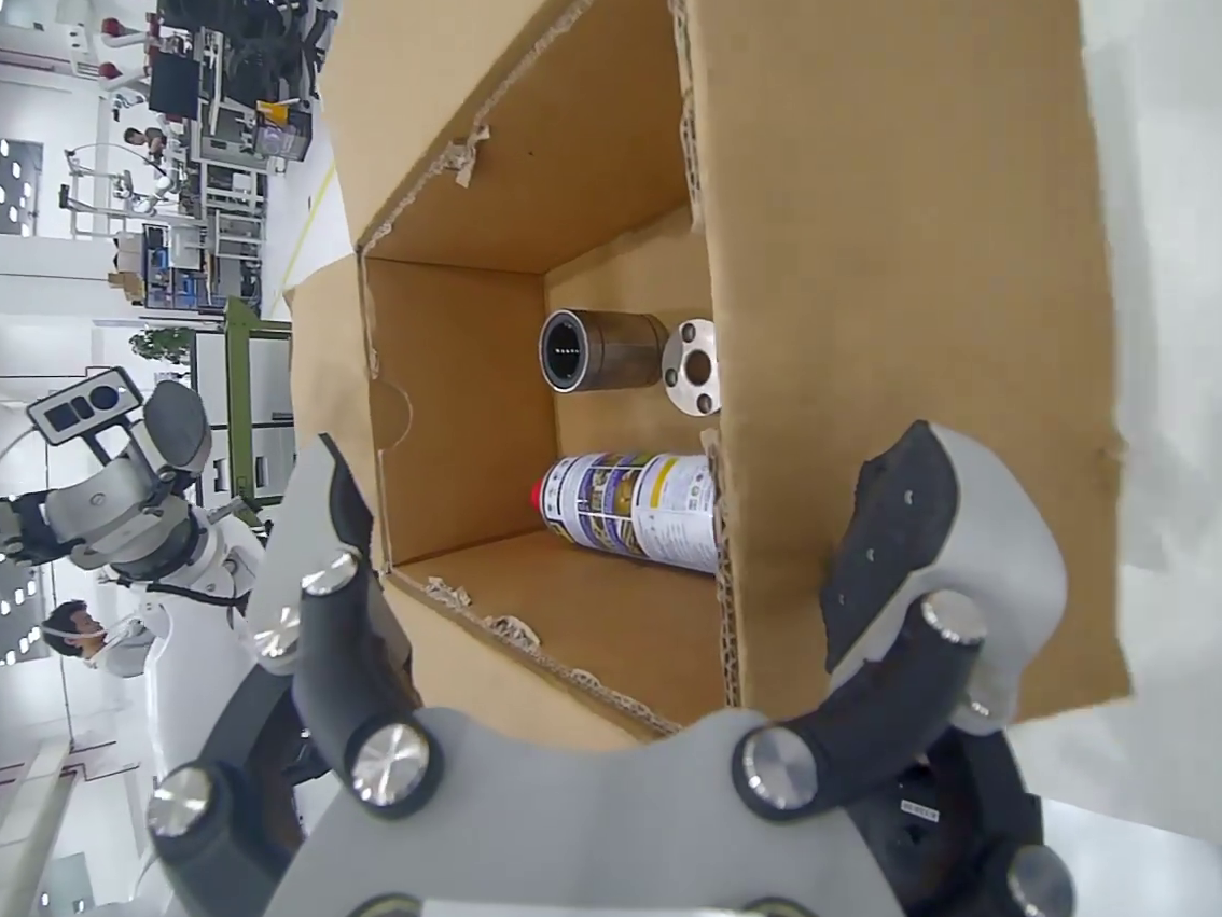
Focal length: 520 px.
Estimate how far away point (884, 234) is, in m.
0.117
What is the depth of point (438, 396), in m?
0.386
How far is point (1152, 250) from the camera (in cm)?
16.6
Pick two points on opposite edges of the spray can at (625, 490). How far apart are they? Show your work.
Real size ≈ 5.9 cm
Opposite edges: (625, 455), (625, 555)
Apparent size = 555 − 455 = 100 px
